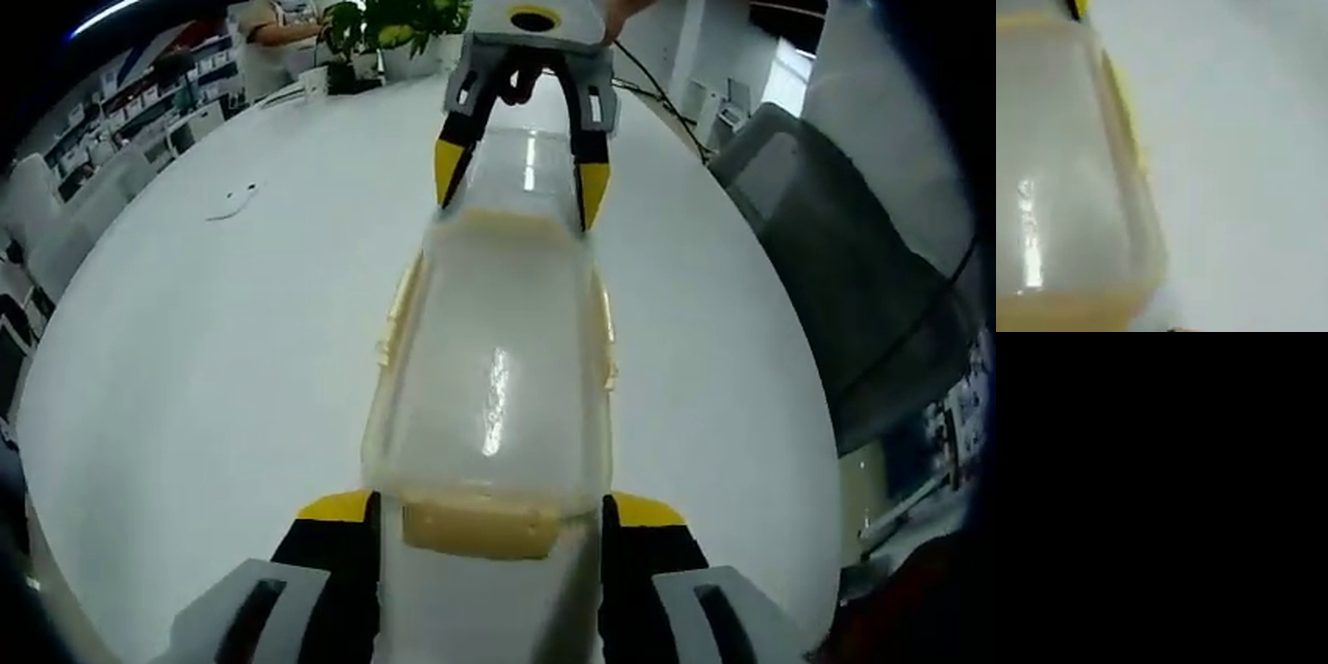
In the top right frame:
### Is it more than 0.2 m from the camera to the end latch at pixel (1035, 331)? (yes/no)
No.

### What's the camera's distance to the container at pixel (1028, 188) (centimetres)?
15.2 cm.

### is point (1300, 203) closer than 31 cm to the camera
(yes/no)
Yes.

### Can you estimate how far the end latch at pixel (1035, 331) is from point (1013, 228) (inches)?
1.8 in.

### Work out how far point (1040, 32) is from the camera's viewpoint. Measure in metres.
0.212 m.

